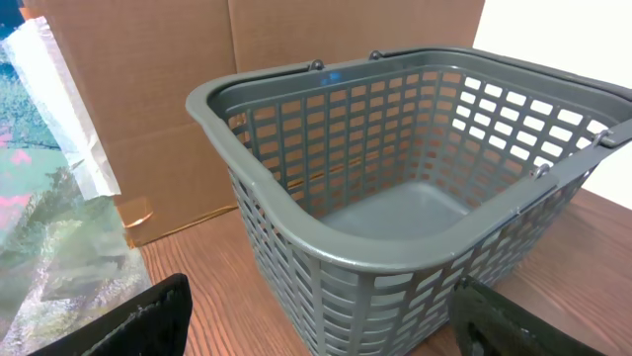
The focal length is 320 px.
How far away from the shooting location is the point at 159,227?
0.515 meters

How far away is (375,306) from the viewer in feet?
0.709

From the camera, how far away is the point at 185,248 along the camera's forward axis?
50.9 cm

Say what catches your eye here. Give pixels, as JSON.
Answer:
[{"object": "clear plastic bag", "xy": [49, 199]}]

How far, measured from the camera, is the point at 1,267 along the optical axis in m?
0.417

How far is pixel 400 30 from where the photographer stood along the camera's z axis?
60.5 centimetres

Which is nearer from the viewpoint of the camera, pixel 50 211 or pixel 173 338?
pixel 173 338

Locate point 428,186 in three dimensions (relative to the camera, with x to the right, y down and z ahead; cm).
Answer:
(20.1, 1.4, 59.1)

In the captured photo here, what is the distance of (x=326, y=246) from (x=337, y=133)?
1.028 ft

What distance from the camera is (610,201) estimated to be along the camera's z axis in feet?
2.094

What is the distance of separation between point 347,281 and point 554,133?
39.2cm

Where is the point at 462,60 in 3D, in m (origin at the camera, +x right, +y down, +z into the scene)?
(0.217, -0.178, 0.483)

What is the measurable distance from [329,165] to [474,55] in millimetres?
269

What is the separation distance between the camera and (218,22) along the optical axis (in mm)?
418

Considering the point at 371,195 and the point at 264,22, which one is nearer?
the point at 264,22

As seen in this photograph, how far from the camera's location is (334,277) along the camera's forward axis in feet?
0.651

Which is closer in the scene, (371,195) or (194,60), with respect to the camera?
(194,60)

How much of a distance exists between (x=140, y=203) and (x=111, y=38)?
230 millimetres
